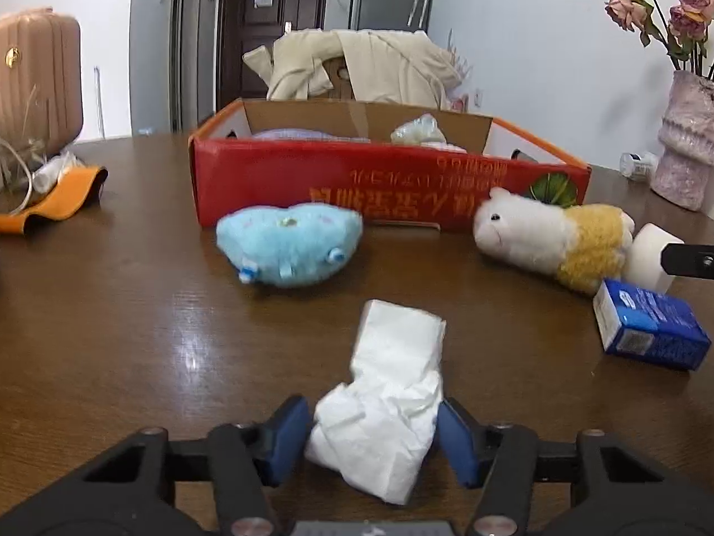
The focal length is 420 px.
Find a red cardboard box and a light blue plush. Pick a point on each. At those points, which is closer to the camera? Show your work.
Red cardboard box: at (377, 183), depth ≈ 29.5 cm
Light blue plush: at (288, 245), depth ≈ 22.4 cm
Depths: 22.4 < 29.5
Answer: light blue plush
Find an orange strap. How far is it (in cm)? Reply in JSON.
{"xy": [54, 200], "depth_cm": 31.3}
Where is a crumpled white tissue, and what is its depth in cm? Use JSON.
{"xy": [389, 396], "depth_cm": 14.6}
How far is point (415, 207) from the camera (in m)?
0.31
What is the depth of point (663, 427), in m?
0.17
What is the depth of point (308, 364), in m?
0.19
